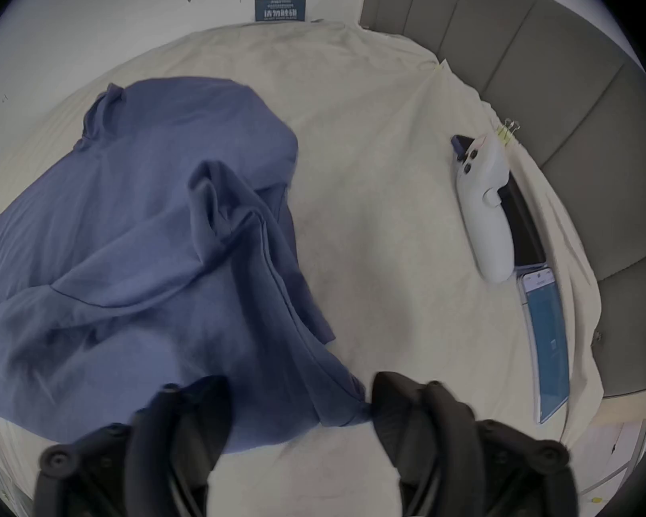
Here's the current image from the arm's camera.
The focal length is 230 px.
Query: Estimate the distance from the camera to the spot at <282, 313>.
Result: 16.2 centimetres
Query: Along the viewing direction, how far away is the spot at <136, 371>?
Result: 13.6 centimetres
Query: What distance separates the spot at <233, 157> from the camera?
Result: 20.4 centimetres
